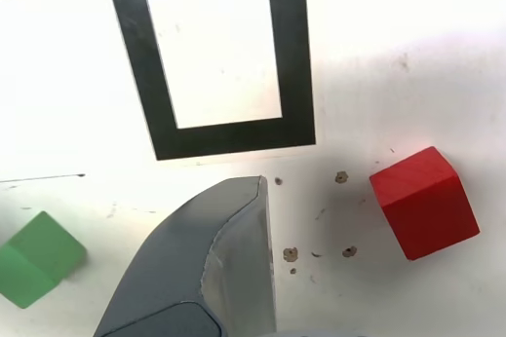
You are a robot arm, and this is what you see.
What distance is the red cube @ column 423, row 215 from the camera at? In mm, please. Approximately 194 mm
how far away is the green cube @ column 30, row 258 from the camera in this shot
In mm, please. Approximately 232 mm
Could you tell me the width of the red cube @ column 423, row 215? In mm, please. Approximately 39 mm
